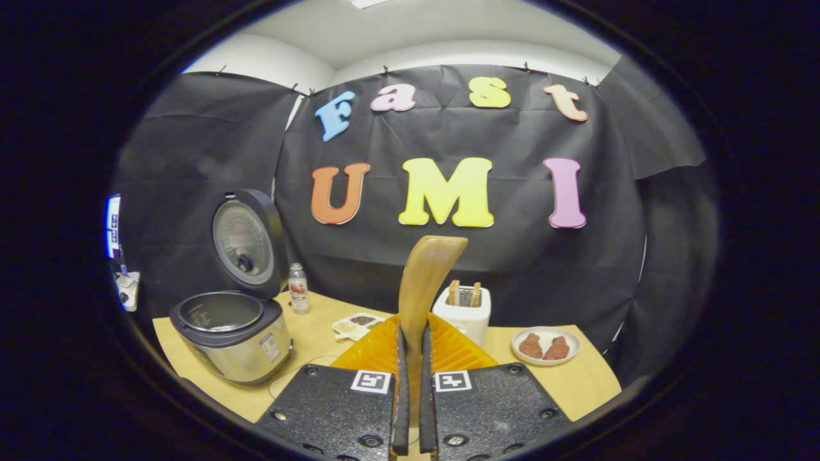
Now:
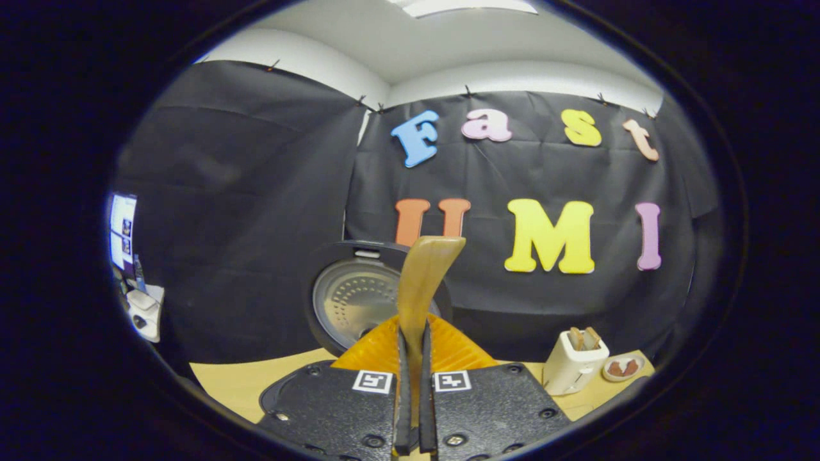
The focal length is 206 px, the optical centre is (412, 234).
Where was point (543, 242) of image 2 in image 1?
[436, 197]
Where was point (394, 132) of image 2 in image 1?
[318, 112]
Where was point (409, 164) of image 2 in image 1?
[325, 138]
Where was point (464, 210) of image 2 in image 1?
[364, 172]
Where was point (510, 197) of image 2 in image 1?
[407, 158]
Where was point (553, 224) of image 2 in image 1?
[447, 179]
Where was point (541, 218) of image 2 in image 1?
[434, 174]
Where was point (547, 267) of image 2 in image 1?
[440, 220]
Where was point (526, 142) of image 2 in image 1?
[428, 109]
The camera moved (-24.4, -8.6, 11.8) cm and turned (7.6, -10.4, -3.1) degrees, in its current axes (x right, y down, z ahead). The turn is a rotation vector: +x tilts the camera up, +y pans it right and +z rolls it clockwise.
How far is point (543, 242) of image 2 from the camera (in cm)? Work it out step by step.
In image 1: (436, 197)
Lens distortion: too large to triangulate
Depth ≈ 64.9 cm
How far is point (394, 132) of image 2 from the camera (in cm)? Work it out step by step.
In image 1: (318, 112)
Lens distortion: too large to triangulate
Depth ≈ 100.1 cm
